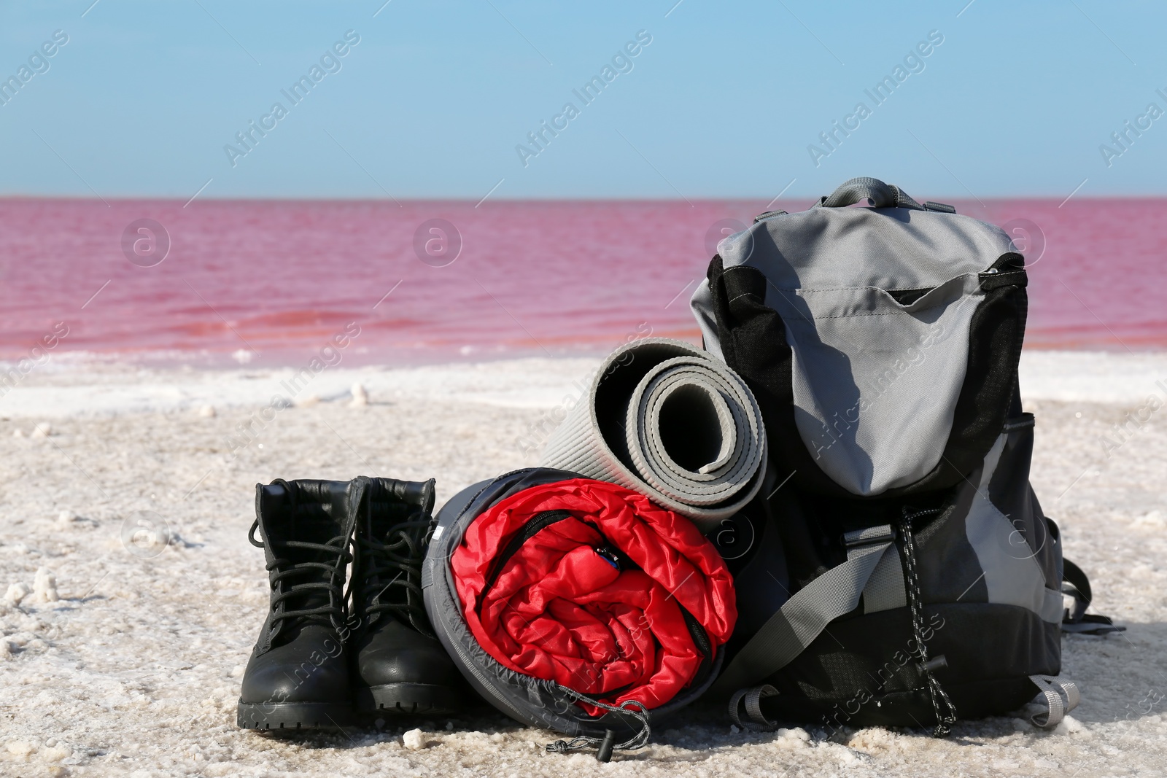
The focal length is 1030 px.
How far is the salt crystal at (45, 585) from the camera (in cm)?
321.3
